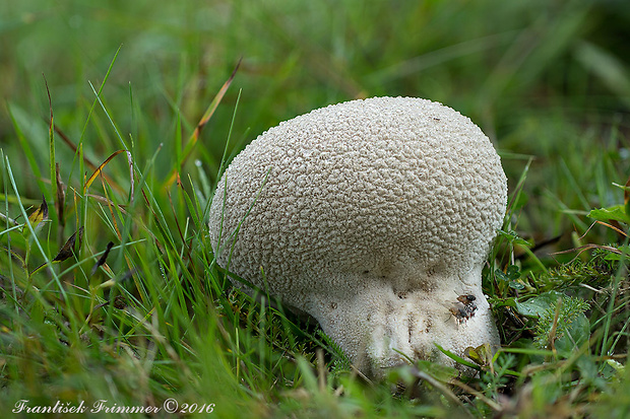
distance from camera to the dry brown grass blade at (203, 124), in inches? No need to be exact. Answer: I'd estimate 11 in.
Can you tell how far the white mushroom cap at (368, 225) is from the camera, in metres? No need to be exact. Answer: 0.22 m from the camera.
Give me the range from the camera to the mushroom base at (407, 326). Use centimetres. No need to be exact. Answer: Its depth is about 23 cm.
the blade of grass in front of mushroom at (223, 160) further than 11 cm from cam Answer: yep
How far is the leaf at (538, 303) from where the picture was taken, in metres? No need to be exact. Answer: The depth is 0.23 m.
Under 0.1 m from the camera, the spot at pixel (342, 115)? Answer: nope
